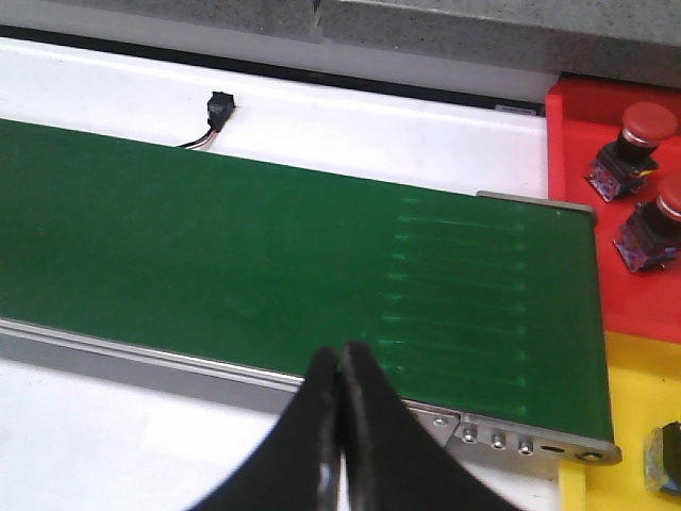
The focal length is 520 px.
**Question:** I want to know how far the yellow tray at (629,427) is from the camera.
A: 23 in
B: 13 in
**Answer:** B

**Question:** I want to know how far the red tray at (618,203) is from the camera.
A: 8 in
B: 17 in
C: 11 in
**Answer:** B

**Question:** I want to know how far the point at (52,297) is from the camera.
A: 4 in
B: 12 in
C: 8 in
D: 6 in
**Answer:** B

